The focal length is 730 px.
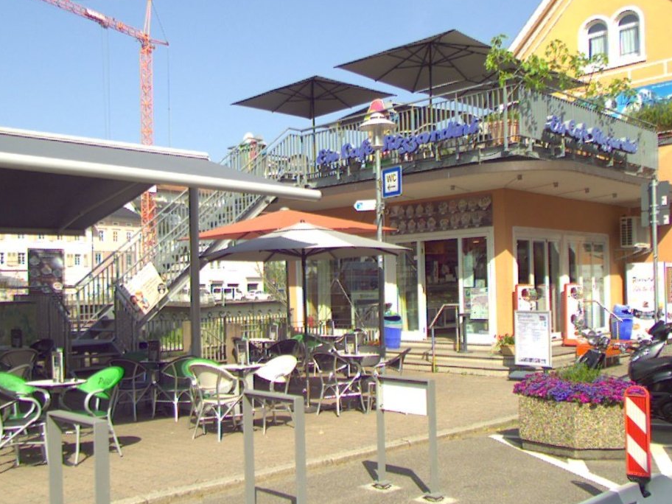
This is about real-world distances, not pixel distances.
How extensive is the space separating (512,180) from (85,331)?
8.59 m

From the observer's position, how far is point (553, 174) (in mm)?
13961

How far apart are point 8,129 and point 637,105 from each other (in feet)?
46.5

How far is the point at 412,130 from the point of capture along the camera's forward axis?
15.4 metres

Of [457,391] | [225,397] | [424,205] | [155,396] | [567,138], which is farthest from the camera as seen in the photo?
[424,205]

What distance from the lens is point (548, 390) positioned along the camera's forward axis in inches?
285

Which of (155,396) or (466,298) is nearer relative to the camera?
(155,396)

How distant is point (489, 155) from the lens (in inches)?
553

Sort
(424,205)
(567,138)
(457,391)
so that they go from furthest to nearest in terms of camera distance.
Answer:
(424,205)
(567,138)
(457,391)

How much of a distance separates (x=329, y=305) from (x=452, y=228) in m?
4.02

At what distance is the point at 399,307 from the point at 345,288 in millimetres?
1414

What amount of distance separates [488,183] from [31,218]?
845 centimetres

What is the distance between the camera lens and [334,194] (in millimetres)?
15908

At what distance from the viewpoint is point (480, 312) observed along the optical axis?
14.9 meters

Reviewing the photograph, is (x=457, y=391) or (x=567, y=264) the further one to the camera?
(x=567, y=264)

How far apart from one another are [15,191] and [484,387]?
7588 mm

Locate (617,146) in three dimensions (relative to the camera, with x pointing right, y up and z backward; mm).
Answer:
(5763, 2106, -16335)

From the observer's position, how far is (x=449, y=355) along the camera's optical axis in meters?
14.5

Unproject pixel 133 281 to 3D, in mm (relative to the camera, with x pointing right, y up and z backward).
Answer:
(-3762, -516, -13244)

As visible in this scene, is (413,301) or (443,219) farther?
(413,301)

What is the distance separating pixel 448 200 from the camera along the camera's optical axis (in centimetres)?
1524

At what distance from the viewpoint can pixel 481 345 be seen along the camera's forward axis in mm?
14732

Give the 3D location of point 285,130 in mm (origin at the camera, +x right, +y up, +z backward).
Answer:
(-1170, 2645, -16647)
